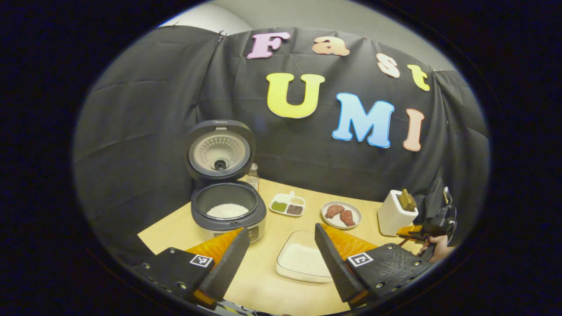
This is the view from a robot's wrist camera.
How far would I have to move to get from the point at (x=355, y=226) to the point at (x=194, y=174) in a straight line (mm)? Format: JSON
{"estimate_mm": 776}
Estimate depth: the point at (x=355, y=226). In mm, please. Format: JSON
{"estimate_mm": 565}
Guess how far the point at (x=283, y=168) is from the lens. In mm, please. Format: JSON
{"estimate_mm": 949}
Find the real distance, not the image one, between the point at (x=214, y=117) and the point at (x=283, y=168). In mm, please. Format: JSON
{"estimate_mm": 660}
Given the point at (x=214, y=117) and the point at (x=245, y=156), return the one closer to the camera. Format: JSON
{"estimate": "point at (x=245, y=156)"}
